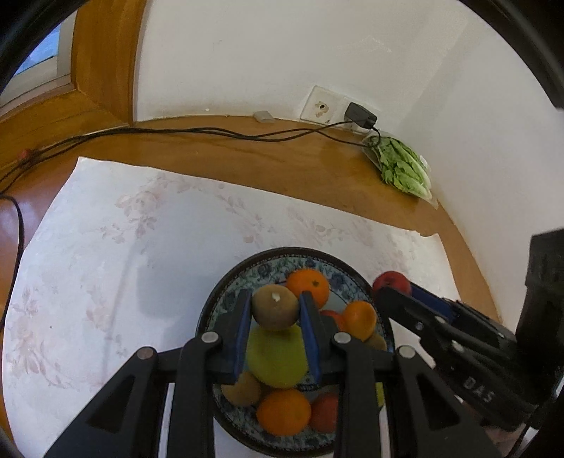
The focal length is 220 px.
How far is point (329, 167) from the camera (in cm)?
34.5
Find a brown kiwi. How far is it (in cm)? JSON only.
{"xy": [275, 312], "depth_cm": 10.6}
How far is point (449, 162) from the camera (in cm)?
46.2
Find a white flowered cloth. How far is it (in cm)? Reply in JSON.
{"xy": [106, 247], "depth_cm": 14.2}
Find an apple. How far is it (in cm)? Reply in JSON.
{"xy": [390, 282], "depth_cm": 13.5}
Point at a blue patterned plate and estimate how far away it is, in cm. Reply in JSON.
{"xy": [226, 285], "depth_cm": 14.8}
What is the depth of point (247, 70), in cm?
27.7
